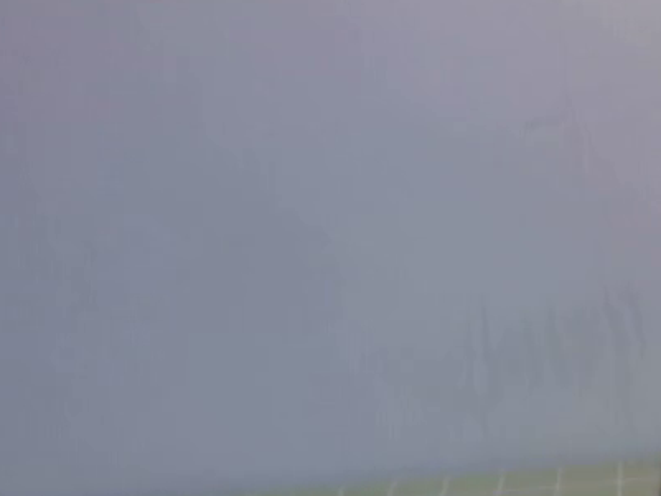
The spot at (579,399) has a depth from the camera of eight hundred twenty-three millimetres.
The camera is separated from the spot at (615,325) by seven hundred ninety-nine millimetres.
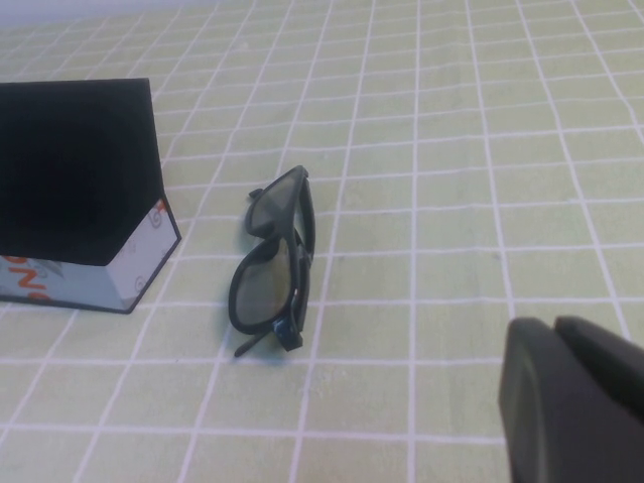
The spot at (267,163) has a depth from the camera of four hundred fifty-nine millimetres.
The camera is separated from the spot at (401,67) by five hundred fifty-seven millimetres.
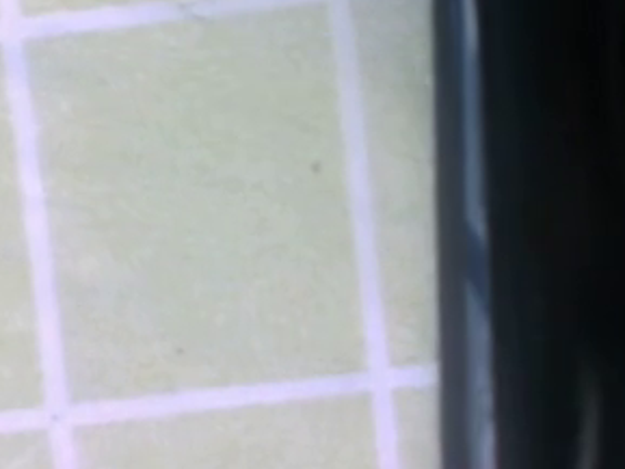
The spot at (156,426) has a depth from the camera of one hundred sixty-nine millimetres.
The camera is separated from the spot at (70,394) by one hundred sixty-nine millimetres.
